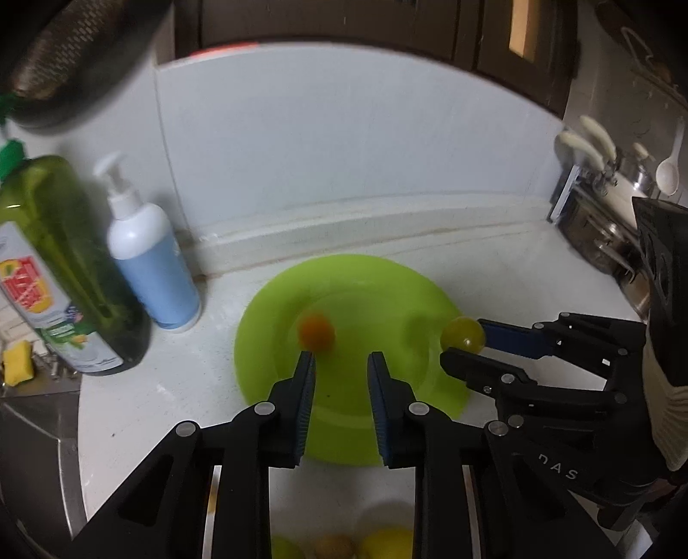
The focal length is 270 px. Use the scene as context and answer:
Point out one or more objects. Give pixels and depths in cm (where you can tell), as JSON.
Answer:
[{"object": "white-and-blue pump bottle", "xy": [150, 257], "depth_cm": 16.9}, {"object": "green dish-soap bottle", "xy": [73, 267]}, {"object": "flat lime-green plastic plate", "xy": [274, 319], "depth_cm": 24.7}]

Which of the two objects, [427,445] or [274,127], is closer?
[427,445]

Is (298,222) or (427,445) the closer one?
(427,445)

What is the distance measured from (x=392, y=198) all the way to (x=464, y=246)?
0.138 m

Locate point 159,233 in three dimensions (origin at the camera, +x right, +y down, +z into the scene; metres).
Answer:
(-0.144, -0.046, 0.170)

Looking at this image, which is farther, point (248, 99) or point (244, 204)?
point (244, 204)

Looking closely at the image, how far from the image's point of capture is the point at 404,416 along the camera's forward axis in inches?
2.99

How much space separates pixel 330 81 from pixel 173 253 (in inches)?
8.59

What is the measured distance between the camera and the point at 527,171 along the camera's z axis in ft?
1.228

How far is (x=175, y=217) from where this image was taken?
0.243 m

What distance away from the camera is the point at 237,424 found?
0.228 ft

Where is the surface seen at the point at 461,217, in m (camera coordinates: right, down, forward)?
(0.195, -0.120, 0.384)

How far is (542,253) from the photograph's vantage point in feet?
1.284

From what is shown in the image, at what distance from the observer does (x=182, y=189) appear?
0.225m

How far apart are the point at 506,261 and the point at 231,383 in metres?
0.410

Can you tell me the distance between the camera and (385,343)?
0.809 feet

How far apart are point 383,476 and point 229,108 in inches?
13.49

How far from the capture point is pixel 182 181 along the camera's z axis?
8.60 inches
